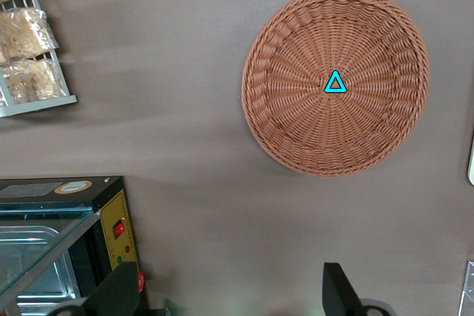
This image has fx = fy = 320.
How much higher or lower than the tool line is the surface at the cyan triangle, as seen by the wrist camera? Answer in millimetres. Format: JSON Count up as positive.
{"up_mm": 132}
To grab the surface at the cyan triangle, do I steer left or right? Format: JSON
{"estimate": "right"}
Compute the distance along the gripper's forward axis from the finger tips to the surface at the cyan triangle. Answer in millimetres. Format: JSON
{"estimate_mm": 393}
